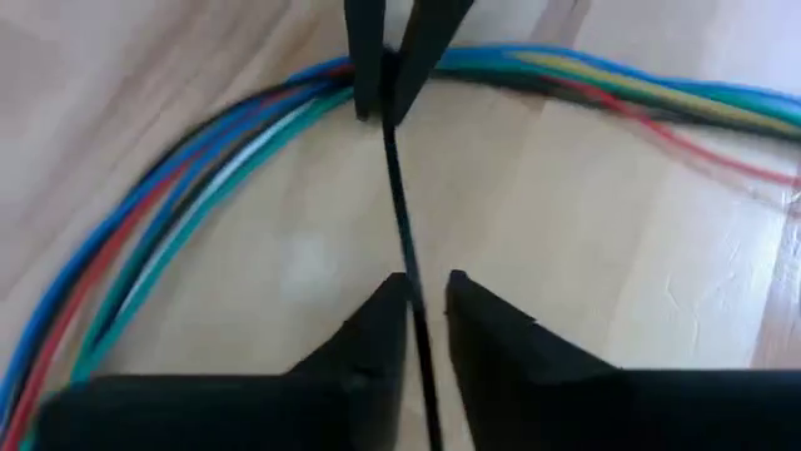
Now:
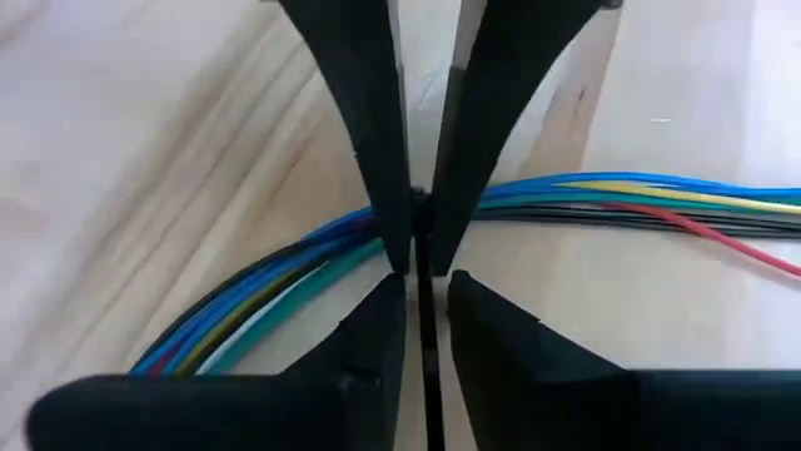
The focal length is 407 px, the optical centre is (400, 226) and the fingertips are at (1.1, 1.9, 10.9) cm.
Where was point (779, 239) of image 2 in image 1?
[690, 126]
